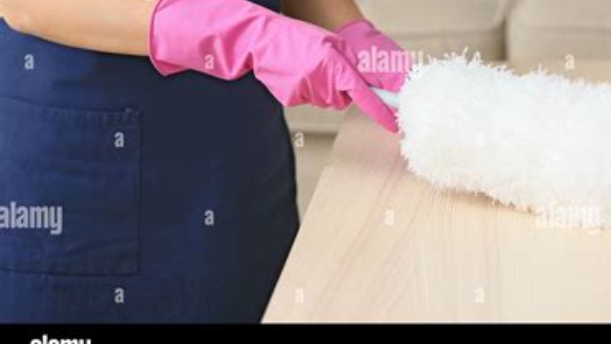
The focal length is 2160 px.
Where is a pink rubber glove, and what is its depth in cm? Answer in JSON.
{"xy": [256, 51], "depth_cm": 210.4}
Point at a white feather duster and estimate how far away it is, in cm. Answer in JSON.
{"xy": [580, 152], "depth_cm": 196.9}
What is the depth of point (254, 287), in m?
2.40
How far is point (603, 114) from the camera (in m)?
2.00
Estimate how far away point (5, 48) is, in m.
2.31
